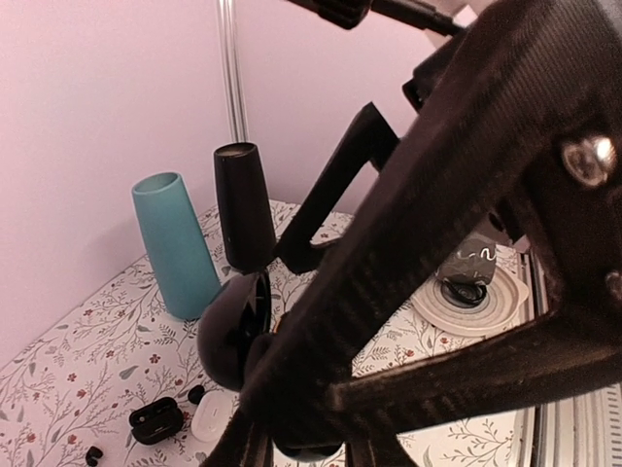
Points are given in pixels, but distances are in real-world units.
How much distance lies between the spot at pixel column 57, row 230 and the spot at pixel column 494, row 324, point to point? Reply in plain English. Answer: From the spot at pixel column 57, row 230 to the spot at pixel column 494, row 324 it is 71.5 cm.
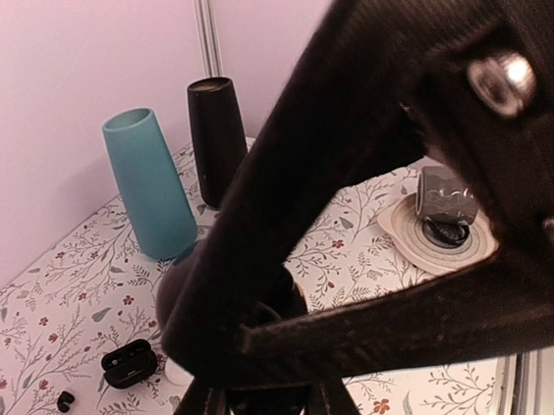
How much distance lies between the spot at pixel column 103, row 176 and the spot at pixel column 292, row 397, point to point? Reply in plain English. Answer: From the spot at pixel column 103, row 176 to the spot at pixel column 292, row 397 it is 63.9 cm.
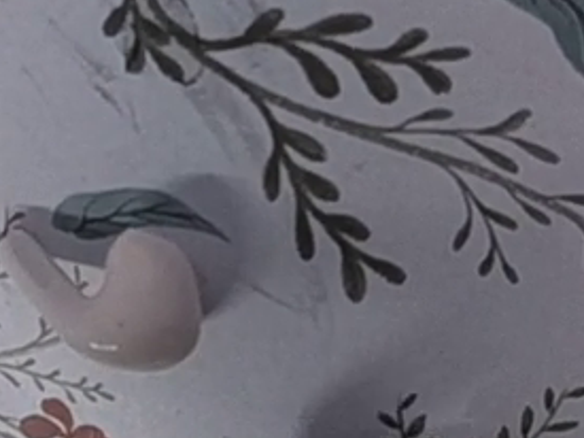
How much distance lies between the spot at pixel column 355, row 149 and the spot at pixel column 330, row 45, point to point? Reply in plain English. Answer: From the spot at pixel column 355, row 149 to the spot at pixel column 330, row 45 it is 1.4 cm.
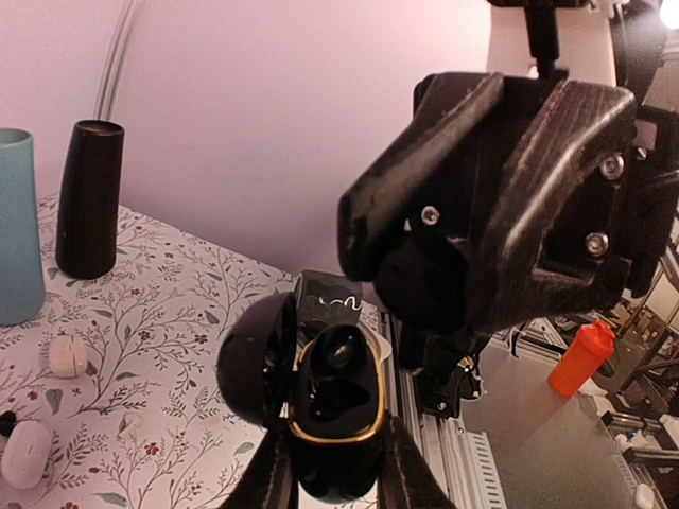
How much distance lies between the spot at pixel column 214, row 55 and the spot at pixel column 613, row 158, point to point? Reply in plain English. Answer: From the spot at pixel column 214, row 55 to the spot at pixel column 613, row 158 it is 69.6 cm.
